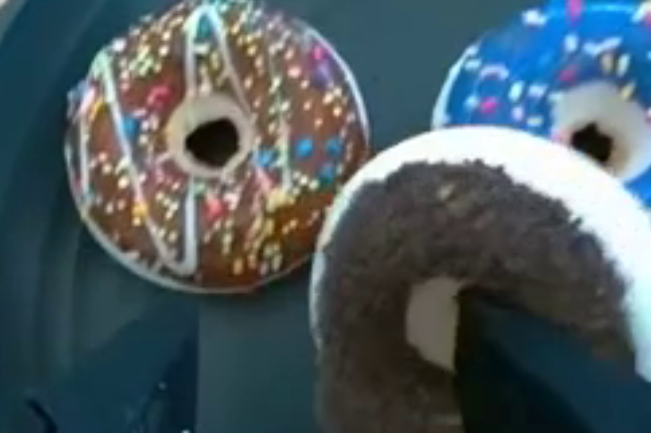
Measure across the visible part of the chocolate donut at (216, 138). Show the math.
Real size ≈ 4.6 cm
Opposite edges: (135, 269), (283, 13)
Apparent size = √((283 - 135)² + (269 - 13)²) = 296 px
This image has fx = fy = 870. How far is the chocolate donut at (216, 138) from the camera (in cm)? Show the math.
Distance from the camera = focal length · real size / apparent size = 870 · 4.6 / 296 = 13.5 cm
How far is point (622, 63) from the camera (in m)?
0.129
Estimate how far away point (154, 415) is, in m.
0.084
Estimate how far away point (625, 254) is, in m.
0.094
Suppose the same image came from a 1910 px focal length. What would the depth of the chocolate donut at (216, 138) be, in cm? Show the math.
Distance from the camera = focal length · real size / apparent size = 1910 · 4.6 / 296 = 29.7 cm
